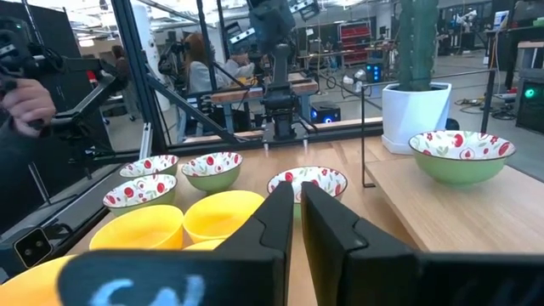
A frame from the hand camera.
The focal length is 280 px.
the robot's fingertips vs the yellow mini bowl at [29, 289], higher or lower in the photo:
higher
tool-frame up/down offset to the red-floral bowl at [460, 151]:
10 centimeters down
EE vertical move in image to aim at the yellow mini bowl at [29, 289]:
down
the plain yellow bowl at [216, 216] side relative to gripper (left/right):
left
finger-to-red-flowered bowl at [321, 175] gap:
38 centimeters
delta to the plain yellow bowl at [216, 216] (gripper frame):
10 centimeters left, 21 centimeters down and 30 centimeters forward
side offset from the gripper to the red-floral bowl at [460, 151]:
29 centimeters right
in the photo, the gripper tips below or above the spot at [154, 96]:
below
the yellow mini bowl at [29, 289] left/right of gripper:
left
